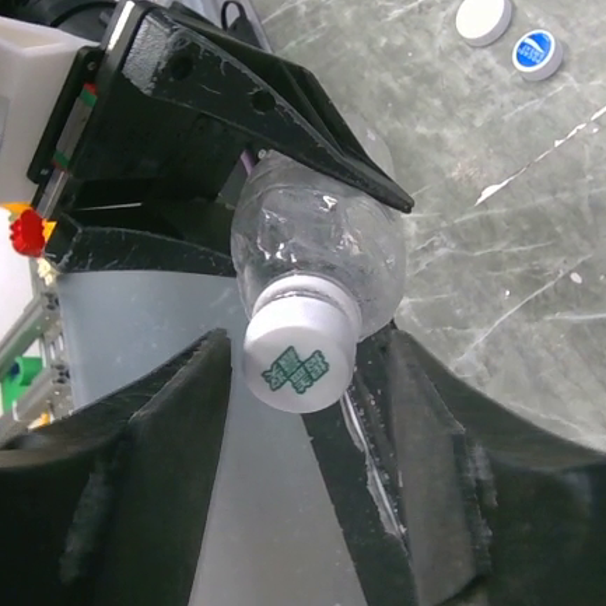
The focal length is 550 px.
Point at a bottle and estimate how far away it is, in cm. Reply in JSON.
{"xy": [316, 247], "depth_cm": 17.1}
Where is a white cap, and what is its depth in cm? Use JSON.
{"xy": [484, 11], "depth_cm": 40.7}
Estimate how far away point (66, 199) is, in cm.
18.7
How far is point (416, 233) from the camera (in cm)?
43.2
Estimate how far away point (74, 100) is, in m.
0.170
